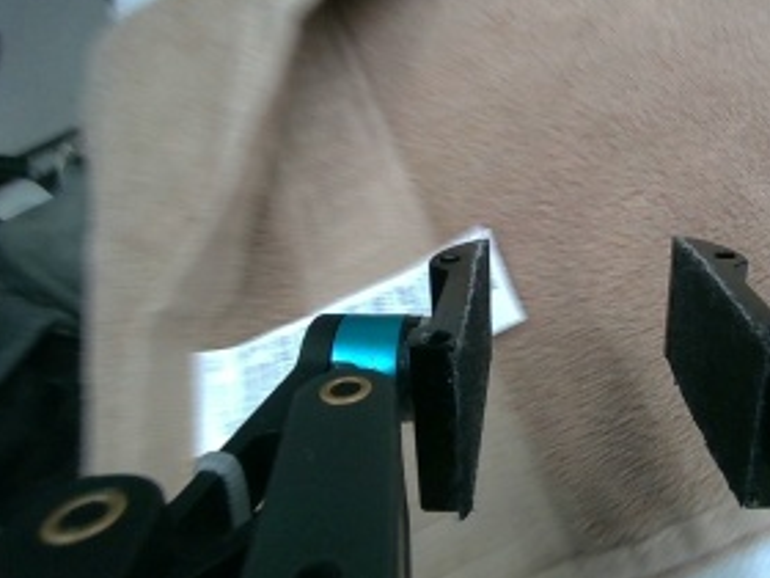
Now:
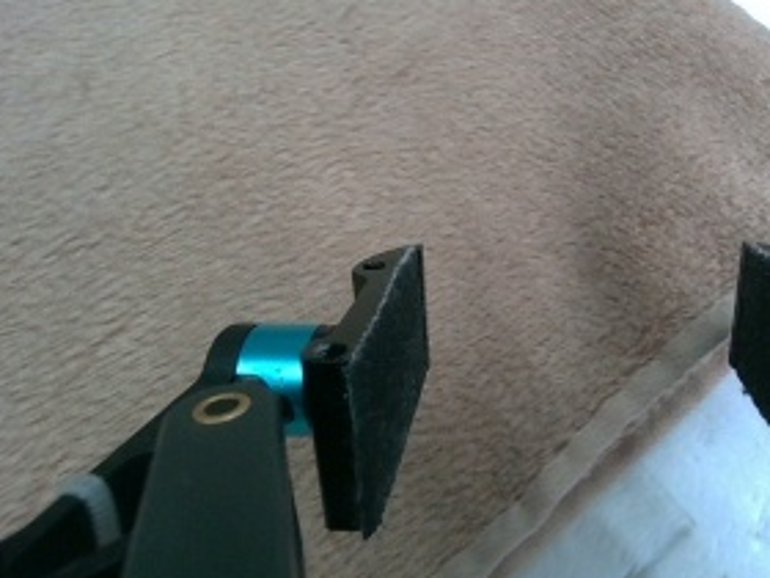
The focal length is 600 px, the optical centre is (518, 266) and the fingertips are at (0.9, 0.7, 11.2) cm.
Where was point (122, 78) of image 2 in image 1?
[621, 23]
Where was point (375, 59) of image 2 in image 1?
out of view
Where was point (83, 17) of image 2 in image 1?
out of view
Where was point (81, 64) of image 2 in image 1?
[589, 15]
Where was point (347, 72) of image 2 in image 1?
out of view
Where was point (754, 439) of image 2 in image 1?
out of view
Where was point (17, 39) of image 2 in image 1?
out of view
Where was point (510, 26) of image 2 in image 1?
out of view
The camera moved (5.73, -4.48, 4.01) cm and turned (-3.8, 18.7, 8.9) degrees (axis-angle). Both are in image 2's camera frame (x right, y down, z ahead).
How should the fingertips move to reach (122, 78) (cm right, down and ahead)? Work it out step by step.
In image 1: (621, 23)
Lens distortion: small
Without the rotation = (621, 23) rotated by (3.8, -18.7, -8.9) degrees = (380, -25)
Shift in x = 380 - 122 = 258 px
Pixels from centre = 380 - 518 = -138 px
Depth = (focal length · move right - pixels from centre · move ahead) / shift = (600 · 5.73 - (-138) · 4.01) / 258 = (3438 - (-553.38)) / 258 = 3991.38 / 258 = 15.5 cm
Right of the camera ≈ -10.4 cm
Down from the camera ≈ -4.9 cm
From the fingertips = (right, down, depth) - fingertips = (-10.4, -4.9, 15.5) - (0.9, 0.7, 11.2) = (-11.3, -5.6, 4.3) cm
Would closing now pinch that exact spot? no
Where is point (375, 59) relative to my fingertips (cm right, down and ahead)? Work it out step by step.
In image 1: out of view, so can't triangulate
Depth ≈ 16.3 cm
Right of the camera = (x - centre x) · depth / focal length = (375 - 518) · 16.3 / 600 = -3.9 cm
Down from the camera = (y - centre y) · depth / focal length = (59 - 266) · 16.3 / 600 = -5.6 cm
From the fingertips = (right, down, depth) - fingertips = (-3.9, -5.6, 16.3) - (0.9, 0.7, 11.2) = (-4.8, -6.3, 5.1) cm
Would closing now pinch that exact spot? no
